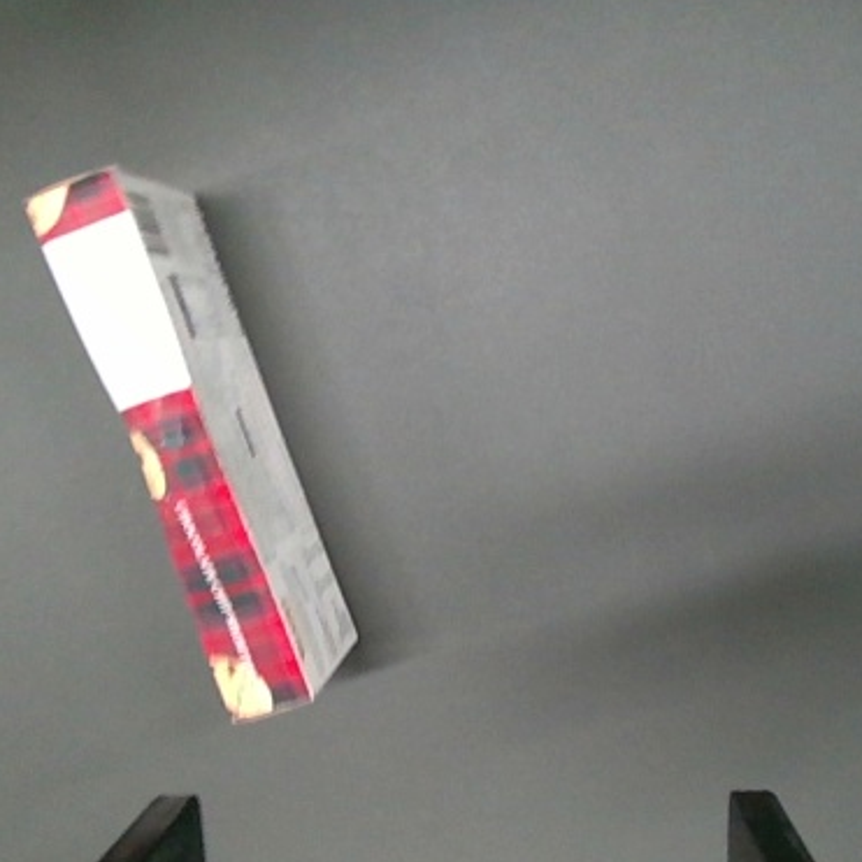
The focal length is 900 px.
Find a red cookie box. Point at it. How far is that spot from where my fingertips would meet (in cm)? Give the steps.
Where the fingertips would meet: pixel (458, 795), depth ≈ 16.3 cm
Red cookie box: pixel (189, 442), depth ≈ 37.3 cm
Forward = object depth - fingertip depth = 37.3 - 16.3 = 21.0 cm
Right of the fingertips ≈ -12.7 cm
Down from the fingertips ≈ -7.9 cm
Total distance = √(forward² + right² + down²) = √(21.0² + (-12.7)² + (-7.9)²) = 25.8 cm
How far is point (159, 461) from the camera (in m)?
0.38
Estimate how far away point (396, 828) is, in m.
0.50
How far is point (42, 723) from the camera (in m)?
0.50
